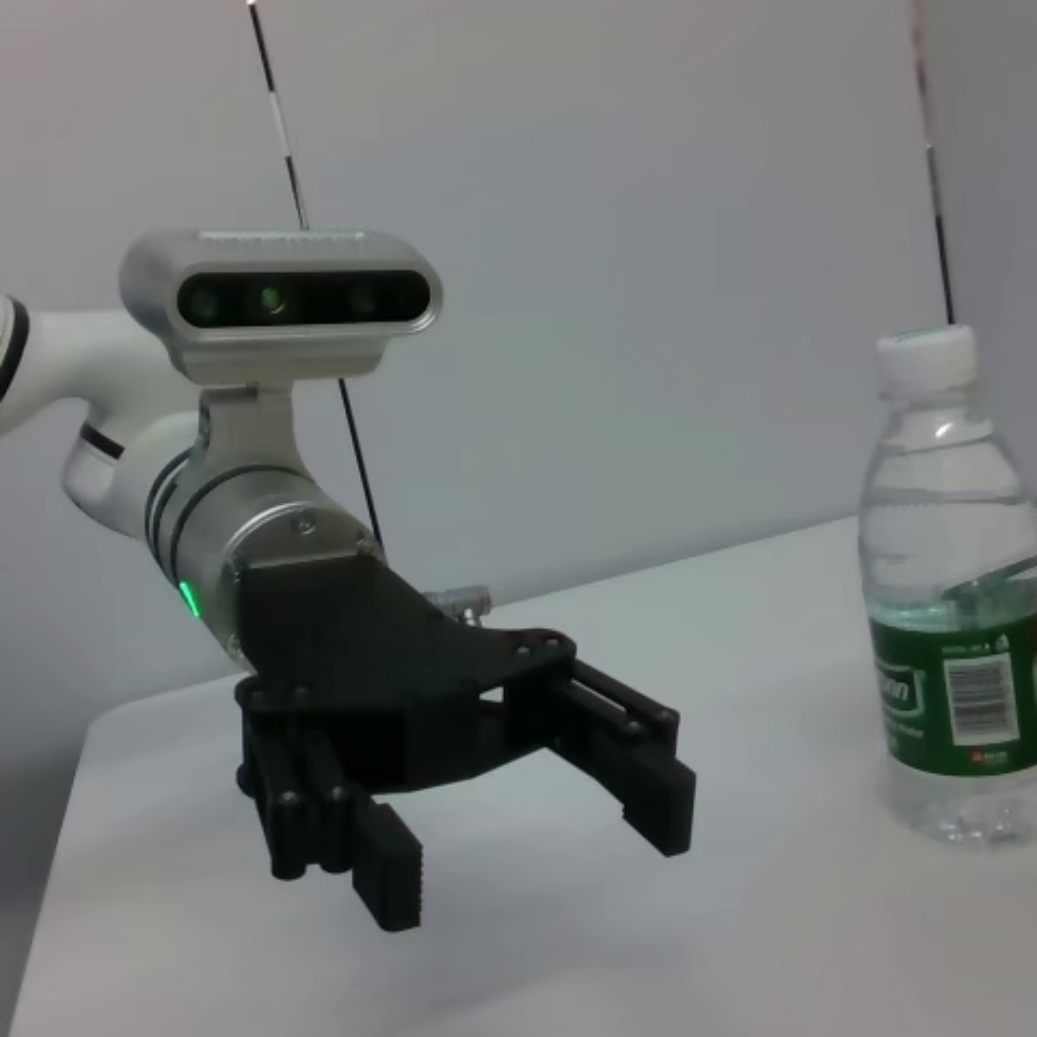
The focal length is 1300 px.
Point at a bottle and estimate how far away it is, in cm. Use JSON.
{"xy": [962, 627], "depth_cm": 43.9}
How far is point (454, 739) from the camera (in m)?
0.33
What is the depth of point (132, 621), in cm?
82.3
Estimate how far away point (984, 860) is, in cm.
45.7
